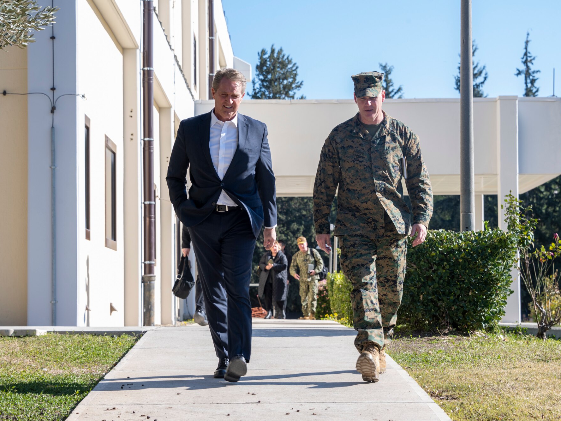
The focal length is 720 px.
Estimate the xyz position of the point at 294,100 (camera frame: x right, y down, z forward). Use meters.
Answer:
(0.33, -2.60, 17.04)

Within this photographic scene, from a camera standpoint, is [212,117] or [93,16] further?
[93,16]

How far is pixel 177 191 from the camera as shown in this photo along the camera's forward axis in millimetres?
5008

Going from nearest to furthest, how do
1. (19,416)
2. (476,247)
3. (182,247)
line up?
(19,416) → (182,247) → (476,247)

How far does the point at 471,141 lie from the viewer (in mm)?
10064

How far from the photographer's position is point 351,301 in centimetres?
499

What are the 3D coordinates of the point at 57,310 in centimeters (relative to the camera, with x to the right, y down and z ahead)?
(-291, 131, 942)

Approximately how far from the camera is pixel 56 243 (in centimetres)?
948

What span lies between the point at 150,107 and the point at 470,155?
658 centimetres

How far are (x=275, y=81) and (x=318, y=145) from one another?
152ft

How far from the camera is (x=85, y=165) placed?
34.3 ft

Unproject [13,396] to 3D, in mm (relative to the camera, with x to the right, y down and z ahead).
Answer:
(-1677, 1168, 4515)

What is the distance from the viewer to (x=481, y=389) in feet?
15.6

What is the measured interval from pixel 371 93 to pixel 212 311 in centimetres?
192

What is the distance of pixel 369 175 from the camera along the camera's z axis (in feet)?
16.9

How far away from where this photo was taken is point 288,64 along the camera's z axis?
6312cm

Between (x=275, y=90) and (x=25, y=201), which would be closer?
(x=25, y=201)

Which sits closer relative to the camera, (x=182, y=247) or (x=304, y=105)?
(x=182, y=247)

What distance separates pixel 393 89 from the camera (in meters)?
63.5

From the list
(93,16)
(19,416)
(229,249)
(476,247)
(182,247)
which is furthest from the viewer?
(93,16)

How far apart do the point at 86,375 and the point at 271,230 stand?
1797mm

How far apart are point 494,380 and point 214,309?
6.77ft

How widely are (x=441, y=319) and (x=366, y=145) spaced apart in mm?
4062
